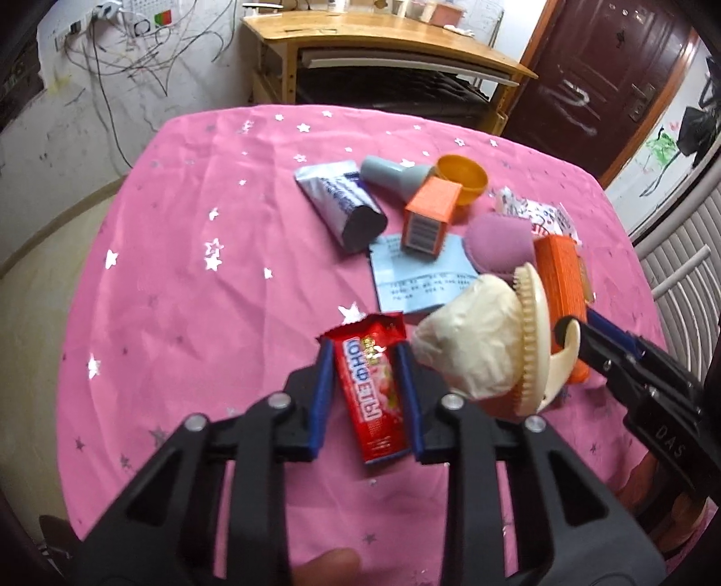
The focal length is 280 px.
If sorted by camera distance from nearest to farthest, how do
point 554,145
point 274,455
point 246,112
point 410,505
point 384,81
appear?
point 274,455 → point 410,505 → point 246,112 → point 384,81 → point 554,145

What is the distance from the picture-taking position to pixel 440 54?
2.109ft

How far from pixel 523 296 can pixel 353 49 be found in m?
0.806

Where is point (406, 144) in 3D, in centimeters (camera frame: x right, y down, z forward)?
(3.8, -12.5, 22.4)

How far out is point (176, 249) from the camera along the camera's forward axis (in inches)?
5.64

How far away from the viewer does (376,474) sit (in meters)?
0.106

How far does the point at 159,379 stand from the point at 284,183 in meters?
0.147

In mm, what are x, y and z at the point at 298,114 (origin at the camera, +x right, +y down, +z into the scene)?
(-63, -161, 223)

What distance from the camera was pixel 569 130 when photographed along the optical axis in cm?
113.4

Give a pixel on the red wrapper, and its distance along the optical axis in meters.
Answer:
[371,396], 0.107 meters

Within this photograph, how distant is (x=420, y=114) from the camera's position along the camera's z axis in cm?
89.8

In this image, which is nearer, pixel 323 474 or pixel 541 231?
pixel 323 474

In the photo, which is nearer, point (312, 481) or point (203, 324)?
point (312, 481)

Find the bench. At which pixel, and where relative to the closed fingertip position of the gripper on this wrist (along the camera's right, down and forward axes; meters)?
(190,271), offset (-0.100, -0.043, 0.008)

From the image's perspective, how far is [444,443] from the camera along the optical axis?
0.065 metres

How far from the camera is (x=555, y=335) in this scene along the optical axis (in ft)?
0.388

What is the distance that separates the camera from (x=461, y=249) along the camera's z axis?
16.2 cm

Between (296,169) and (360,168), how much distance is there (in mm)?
48

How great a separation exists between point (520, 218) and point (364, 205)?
10.9 cm
